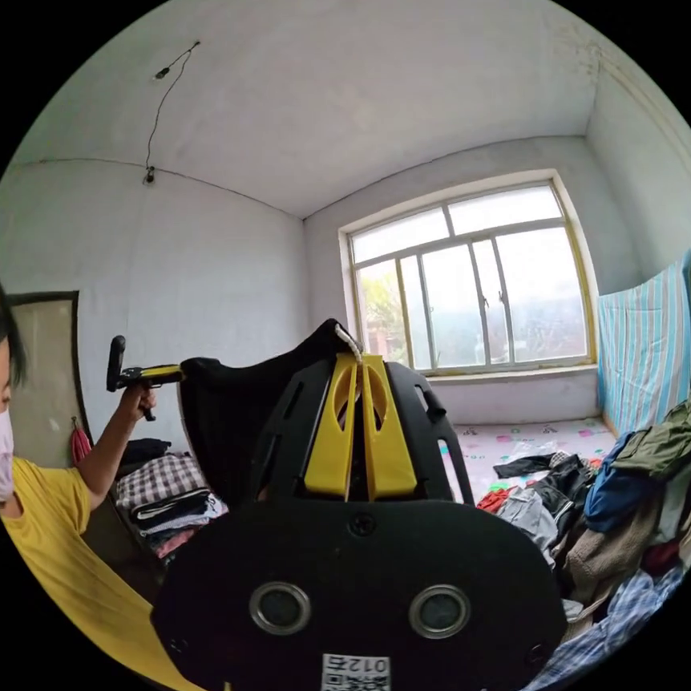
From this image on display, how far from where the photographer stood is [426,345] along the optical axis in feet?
7.432

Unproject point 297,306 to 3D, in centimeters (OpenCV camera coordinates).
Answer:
(-58.9, -47.0, 268.0)

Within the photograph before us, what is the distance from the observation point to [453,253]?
201.6 centimetres

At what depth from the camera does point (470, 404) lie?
1.852 metres

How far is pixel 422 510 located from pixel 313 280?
9.667 feet

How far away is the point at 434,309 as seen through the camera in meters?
2.185

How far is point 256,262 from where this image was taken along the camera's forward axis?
7.438 ft

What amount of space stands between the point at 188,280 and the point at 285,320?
1.141 meters

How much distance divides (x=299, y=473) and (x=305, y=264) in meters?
3.039

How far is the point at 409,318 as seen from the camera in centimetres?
236.1

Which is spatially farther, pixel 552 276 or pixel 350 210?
pixel 350 210

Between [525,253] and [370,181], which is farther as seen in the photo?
[370,181]

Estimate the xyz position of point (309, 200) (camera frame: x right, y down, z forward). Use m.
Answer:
(-0.459, -1.795, 2.453)

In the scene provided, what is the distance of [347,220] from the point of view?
2471 mm

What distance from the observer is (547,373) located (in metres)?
1.444

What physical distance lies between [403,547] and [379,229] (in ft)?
9.382

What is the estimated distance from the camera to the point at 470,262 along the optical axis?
6.298 ft

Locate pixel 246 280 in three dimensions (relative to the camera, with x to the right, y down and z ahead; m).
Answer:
(-1.030, -0.674, 2.169)

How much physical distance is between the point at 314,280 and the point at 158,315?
185.5cm

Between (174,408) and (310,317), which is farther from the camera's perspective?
(310,317)

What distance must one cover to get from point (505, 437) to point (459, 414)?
51.4 centimetres
